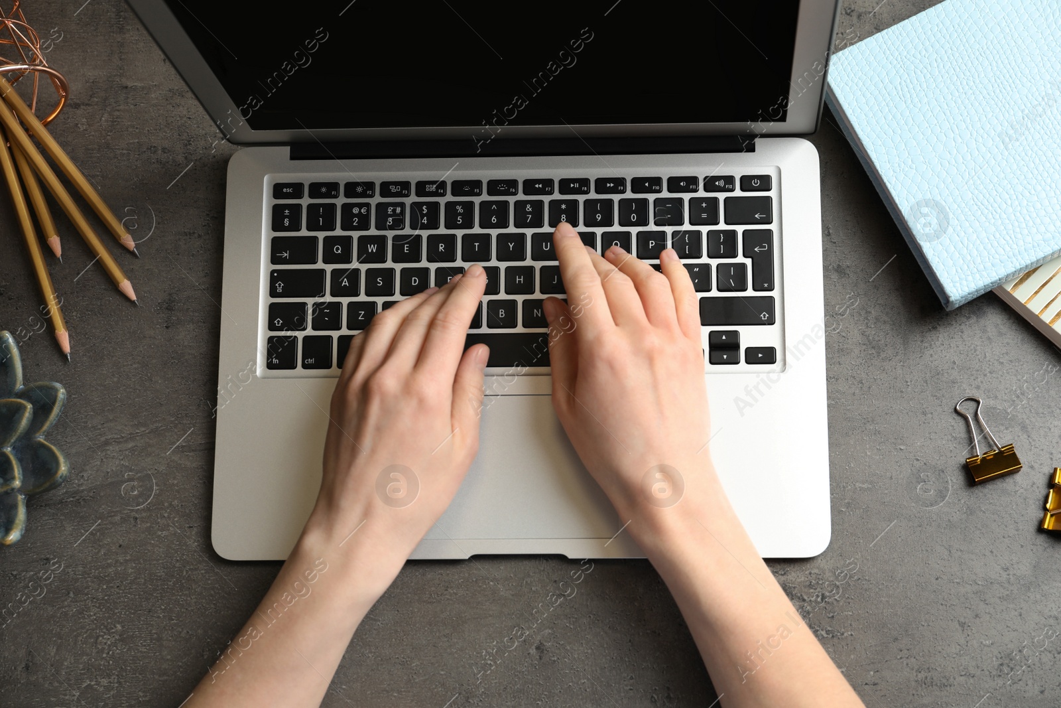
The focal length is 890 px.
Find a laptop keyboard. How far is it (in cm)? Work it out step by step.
Position in the image: (517, 256)
Edges: (266, 265), (776, 247)
Size in the image = √((776 - 266)² + (265 - 247)²) = 510 px
Physical size ≈ 27.5 cm
Distance from the camera = focal length · physical size / size in the image = 890 · 27.5 / 510 = 48.0 cm
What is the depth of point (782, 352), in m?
0.466
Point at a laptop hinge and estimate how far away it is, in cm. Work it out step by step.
Position in the image: (526, 148)
Edges: (291, 150), (752, 144)
Size in the image = √((752 - 291)² + (150 - 144)²) = 461 px
Physical size ≈ 25.3 cm
Distance from the camera = focal length · physical size / size in the image = 890 · 25.3 / 461 = 48.8 cm
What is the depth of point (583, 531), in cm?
46.4
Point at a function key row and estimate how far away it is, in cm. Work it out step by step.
Position in the image: (528, 187)
Edges: (273, 191), (769, 182)
Size in the image = √((769 - 273)² + (191 - 182)²) = 496 px
Physical size ≈ 27.0 cm
Distance from the camera = focal length · physical size / size in the image = 890 · 27.0 / 496 = 48.4 cm
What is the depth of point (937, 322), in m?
0.489
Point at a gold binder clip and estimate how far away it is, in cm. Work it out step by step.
Position in the image: (990, 458)
Edges: (963, 398), (1000, 476)
Size in the image = √((1000 - 963)² + (476 - 398)²) = 86 px
Physical size ≈ 4.5 cm
Distance from the camera = focal length · physical size / size in the image = 890 · 4.5 / 86 = 46.6 cm
